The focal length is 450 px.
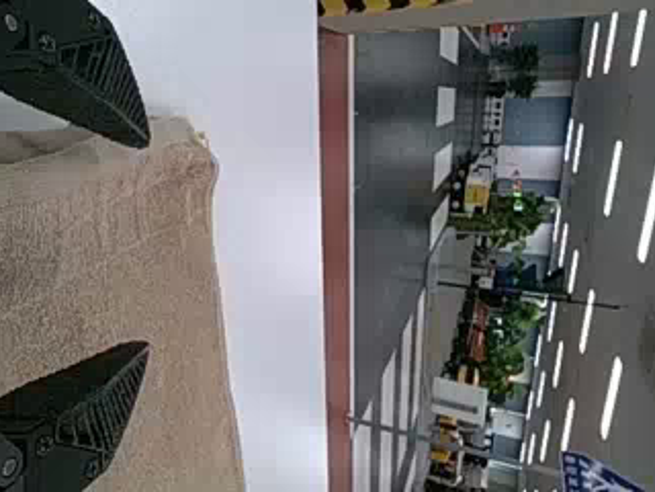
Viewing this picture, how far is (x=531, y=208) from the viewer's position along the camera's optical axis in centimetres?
914.8

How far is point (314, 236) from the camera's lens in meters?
0.518

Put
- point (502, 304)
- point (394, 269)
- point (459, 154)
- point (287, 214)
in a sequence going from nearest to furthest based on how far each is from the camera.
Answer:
1. point (287, 214)
2. point (394, 269)
3. point (459, 154)
4. point (502, 304)

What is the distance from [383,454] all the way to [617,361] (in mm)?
3628

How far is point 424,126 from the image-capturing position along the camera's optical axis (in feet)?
18.490

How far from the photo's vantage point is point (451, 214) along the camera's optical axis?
349.62 inches

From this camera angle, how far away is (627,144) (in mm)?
6939

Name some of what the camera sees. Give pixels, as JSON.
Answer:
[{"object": "towel", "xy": [86, 236]}]

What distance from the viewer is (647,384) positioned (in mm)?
5064

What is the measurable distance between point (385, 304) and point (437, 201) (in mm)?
3243

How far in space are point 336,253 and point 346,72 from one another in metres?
1.179

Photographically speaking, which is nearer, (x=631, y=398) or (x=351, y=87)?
(x=351, y=87)

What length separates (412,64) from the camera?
4.627 m

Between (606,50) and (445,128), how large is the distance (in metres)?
4.729

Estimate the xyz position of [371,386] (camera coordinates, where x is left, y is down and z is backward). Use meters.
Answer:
(-0.424, 1.360, -4.314)

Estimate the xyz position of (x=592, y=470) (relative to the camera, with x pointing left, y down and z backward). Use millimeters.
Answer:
(-1768, 1497, -2977)

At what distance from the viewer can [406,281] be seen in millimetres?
5473

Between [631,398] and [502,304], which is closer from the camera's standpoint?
[631,398]
